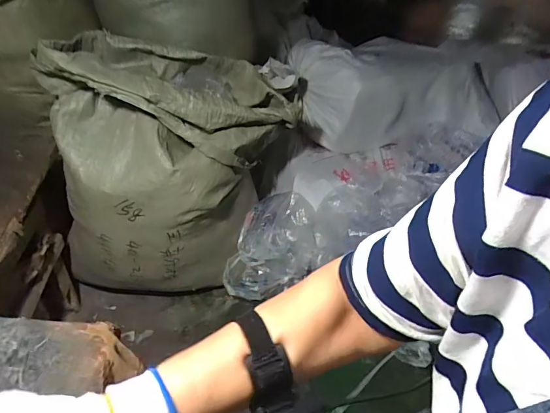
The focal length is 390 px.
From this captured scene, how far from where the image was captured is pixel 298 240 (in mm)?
1192

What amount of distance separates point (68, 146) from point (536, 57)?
5.095ft

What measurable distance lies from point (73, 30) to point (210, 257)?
70.6 cm

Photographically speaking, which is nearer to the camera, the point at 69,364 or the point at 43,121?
the point at 69,364

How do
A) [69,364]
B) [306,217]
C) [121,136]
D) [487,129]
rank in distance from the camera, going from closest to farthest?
[69,364]
[121,136]
[306,217]
[487,129]

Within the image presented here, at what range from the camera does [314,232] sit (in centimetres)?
122.5

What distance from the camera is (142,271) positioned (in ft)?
3.35

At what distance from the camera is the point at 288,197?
117.2cm

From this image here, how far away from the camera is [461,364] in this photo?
0.29 meters

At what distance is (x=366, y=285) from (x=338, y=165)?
40.54 inches

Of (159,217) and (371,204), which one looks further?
(371,204)

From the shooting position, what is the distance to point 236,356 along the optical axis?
1.026ft

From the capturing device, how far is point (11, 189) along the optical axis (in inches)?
30.61

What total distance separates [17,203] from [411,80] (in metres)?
1.25

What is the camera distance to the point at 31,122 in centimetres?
113.2

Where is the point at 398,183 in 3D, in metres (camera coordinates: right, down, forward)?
(0.405, -0.074, 1.269)

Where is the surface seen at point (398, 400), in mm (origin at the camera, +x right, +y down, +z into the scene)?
(291, 458, 912)

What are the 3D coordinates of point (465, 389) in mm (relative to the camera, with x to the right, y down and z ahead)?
(138, 132, 279)

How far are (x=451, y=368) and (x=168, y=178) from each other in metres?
0.69

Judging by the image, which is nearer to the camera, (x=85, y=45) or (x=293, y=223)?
(x=85, y=45)

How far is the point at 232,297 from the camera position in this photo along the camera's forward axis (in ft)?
3.90

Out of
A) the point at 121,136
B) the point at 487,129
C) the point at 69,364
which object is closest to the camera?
the point at 69,364

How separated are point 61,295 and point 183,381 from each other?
0.99m
